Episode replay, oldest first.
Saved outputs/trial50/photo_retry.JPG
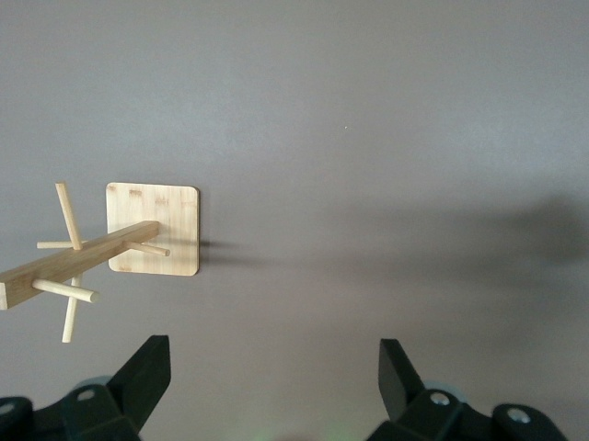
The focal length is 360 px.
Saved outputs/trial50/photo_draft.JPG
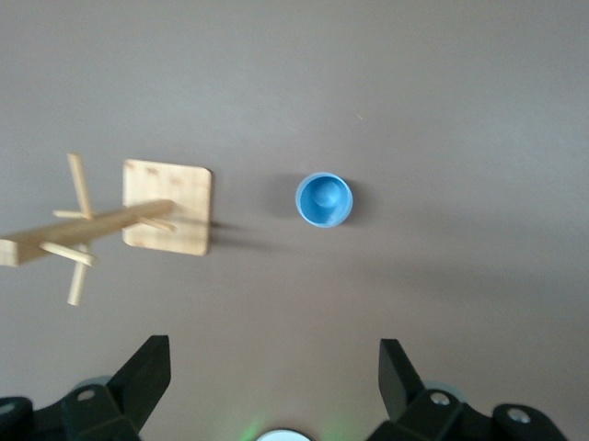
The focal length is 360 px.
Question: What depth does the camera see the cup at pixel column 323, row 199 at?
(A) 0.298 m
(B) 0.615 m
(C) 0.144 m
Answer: (B)

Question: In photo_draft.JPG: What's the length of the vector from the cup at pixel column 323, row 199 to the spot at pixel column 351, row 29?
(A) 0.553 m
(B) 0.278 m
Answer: (B)

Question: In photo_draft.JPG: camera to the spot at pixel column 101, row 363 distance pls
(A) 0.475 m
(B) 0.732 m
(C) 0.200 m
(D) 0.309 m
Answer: (B)

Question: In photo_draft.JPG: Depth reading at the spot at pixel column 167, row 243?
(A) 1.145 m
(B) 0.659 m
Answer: (B)

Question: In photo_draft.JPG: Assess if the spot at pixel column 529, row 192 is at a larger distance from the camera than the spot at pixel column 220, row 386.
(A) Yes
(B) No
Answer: (B)

